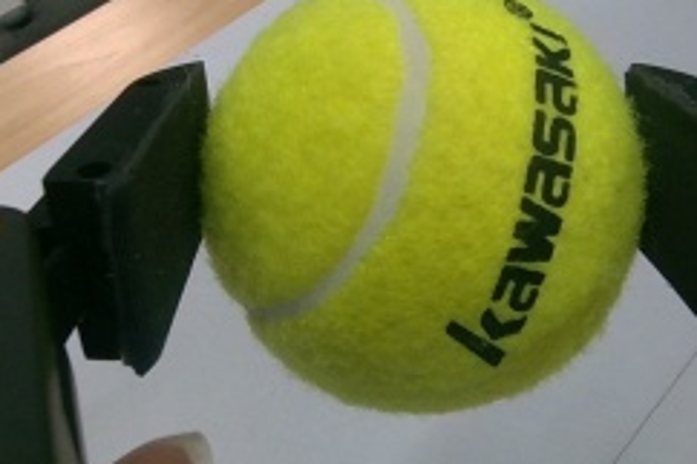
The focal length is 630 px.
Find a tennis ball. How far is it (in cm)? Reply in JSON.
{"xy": [421, 191], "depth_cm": 8.1}
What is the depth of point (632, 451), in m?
0.237
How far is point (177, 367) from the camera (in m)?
0.262
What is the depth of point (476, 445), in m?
0.240
